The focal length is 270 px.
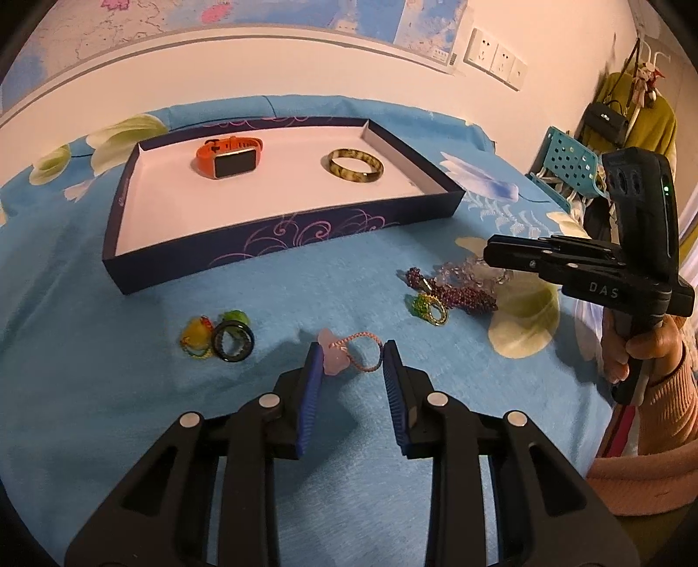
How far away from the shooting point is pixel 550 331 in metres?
0.18

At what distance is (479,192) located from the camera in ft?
1.05

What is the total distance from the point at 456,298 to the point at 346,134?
0.27 meters

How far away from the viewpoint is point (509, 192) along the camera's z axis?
348 millimetres

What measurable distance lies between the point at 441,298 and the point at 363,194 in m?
0.12

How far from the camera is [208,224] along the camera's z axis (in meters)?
0.17

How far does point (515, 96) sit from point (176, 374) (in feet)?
2.78

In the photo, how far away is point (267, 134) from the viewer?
0.872ft

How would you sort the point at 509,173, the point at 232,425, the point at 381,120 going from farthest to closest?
the point at 509,173 → the point at 381,120 → the point at 232,425

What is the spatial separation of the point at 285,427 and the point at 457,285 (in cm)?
15.7

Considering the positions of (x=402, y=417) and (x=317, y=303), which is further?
(x=317, y=303)

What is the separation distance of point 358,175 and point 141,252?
0.20 m

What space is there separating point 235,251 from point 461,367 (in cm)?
15.4

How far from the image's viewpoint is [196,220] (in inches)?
6.84

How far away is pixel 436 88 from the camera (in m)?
0.40

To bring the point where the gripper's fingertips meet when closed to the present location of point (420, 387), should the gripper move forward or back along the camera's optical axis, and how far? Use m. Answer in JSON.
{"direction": "back", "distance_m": 0.044}

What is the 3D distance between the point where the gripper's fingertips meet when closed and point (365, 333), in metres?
0.02

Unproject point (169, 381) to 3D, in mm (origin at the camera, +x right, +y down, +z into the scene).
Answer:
(-90, 49, 103)

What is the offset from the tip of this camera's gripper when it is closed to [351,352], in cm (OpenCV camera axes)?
(0.1, 0.3, 1.0)

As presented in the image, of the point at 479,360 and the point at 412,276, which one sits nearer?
the point at 479,360

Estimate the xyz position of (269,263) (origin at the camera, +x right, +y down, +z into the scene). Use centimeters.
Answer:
(-5.2, -1.1, 16.6)

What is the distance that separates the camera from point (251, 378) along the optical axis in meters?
0.12

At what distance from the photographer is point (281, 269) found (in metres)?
0.17

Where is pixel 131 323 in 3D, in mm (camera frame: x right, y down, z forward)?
(-126, 24, 114)

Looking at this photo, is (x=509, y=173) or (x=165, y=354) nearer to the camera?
(x=165, y=354)

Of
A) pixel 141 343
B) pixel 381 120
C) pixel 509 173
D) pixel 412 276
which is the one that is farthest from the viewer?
pixel 509 173

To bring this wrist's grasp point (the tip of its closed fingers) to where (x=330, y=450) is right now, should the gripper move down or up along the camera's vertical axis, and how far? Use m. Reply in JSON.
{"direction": "down", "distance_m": 0.042}
